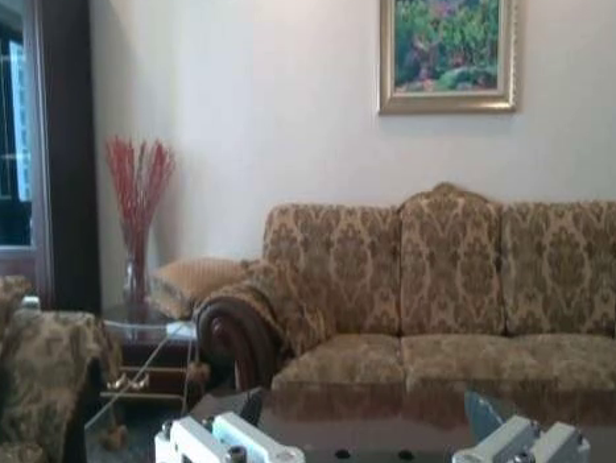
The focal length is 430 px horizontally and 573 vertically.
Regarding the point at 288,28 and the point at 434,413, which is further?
the point at 288,28

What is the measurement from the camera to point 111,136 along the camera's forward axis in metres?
2.90

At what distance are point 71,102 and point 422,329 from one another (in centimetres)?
230.5

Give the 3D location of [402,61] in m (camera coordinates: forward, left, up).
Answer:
(2.607, -0.582, 0.779)

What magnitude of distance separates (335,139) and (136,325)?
54.46 inches

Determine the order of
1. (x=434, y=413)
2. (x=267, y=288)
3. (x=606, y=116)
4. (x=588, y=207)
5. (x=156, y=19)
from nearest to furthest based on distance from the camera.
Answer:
(x=434, y=413), (x=267, y=288), (x=588, y=207), (x=606, y=116), (x=156, y=19)

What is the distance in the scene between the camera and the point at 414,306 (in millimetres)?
2250

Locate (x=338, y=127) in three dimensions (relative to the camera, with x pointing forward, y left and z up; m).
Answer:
(2.681, -0.193, 0.486)

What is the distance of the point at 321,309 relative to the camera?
84.47 inches

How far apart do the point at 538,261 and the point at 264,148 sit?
1.68 metres

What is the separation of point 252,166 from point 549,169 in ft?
5.98

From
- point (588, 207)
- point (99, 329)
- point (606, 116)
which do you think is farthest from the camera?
point (606, 116)

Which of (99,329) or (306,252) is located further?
(306,252)

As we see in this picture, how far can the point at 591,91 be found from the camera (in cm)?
243.7

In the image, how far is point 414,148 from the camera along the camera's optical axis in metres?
2.61

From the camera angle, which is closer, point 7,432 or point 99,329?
point 7,432

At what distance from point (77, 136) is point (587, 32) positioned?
311.7 cm

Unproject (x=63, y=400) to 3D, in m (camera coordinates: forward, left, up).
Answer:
(1.294, 0.714, -0.373)

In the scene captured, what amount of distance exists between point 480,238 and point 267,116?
1.41m

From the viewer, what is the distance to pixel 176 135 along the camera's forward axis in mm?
2838

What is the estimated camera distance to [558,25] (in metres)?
2.47

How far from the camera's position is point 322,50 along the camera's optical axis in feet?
8.82

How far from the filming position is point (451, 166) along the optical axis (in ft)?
8.45
